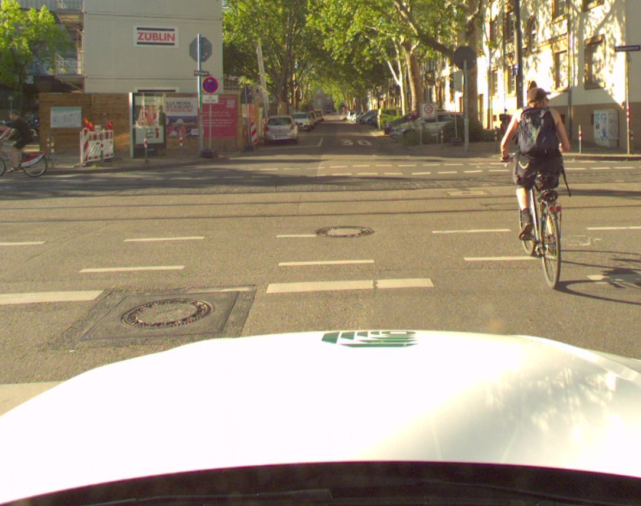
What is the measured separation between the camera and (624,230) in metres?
7.09

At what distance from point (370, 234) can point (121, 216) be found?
4255 millimetres

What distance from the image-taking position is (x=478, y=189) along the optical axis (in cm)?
1119

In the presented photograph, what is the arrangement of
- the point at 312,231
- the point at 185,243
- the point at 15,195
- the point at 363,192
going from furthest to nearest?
the point at 15,195 → the point at 363,192 → the point at 312,231 → the point at 185,243

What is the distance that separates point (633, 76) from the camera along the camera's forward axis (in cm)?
1859

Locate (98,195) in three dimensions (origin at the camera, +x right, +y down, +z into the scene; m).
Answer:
(-4.60, -1.25, 12.35)

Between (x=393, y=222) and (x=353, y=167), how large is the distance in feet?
27.5

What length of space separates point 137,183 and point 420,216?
27.3 ft

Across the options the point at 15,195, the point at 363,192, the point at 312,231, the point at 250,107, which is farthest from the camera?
the point at 250,107

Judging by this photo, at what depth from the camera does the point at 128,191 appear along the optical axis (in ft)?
41.8

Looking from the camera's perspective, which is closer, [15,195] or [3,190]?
[15,195]

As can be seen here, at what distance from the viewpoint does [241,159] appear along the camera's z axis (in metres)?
20.7

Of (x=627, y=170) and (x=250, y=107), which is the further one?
(x=250, y=107)

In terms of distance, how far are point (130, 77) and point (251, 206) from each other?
18.5 metres

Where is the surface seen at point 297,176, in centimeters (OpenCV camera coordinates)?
(-60, -194, 1476)

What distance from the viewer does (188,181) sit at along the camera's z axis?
46.8 feet

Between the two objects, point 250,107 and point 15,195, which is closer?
point 15,195

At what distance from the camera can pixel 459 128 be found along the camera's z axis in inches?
944

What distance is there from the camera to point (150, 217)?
9.25m

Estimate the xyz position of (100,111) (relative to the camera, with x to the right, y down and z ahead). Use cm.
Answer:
(-933, -593, 2426)

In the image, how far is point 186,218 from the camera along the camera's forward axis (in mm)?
8902

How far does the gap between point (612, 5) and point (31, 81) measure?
53539mm

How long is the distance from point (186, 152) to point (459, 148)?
36.7 feet
